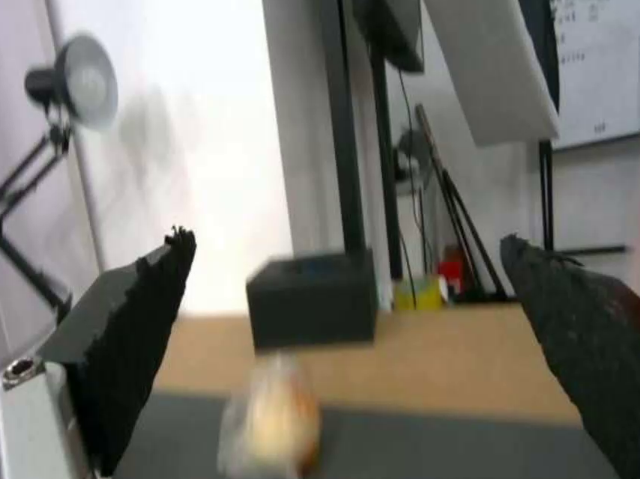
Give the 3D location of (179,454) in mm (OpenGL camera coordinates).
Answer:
(-165, -189, -421)

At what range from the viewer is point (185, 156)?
79.6 centimetres

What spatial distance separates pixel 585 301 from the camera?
3.26 inches

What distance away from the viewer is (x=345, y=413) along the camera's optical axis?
43.4 cm

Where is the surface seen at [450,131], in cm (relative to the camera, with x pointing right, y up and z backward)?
(96.3, 60.3, -272.0)

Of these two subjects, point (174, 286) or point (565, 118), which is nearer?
point (174, 286)

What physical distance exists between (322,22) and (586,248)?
2513 millimetres

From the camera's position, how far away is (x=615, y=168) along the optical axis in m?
2.389

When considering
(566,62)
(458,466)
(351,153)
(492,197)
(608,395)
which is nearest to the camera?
(608,395)

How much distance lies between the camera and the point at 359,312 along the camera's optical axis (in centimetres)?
56.5

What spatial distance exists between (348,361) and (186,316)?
466 mm

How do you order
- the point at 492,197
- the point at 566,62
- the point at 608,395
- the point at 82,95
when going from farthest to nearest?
the point at 492,197
the point at 566,62
the point at 82,95
the point at 608,395

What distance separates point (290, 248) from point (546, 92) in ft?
3.870

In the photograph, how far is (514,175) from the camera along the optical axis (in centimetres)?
261.7

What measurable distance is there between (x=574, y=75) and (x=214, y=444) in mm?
2631

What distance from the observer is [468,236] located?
8.850 feet

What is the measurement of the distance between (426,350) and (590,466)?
23.3 centimetres

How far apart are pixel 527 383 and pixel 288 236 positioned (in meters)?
0.457

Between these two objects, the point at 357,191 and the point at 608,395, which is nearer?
the point at 608,395

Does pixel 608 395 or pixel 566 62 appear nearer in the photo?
pixel 608 395

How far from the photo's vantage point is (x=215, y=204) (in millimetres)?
787

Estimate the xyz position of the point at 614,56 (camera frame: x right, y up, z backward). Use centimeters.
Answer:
(172.2, 80.4, -214.4)

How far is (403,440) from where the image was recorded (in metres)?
0.382
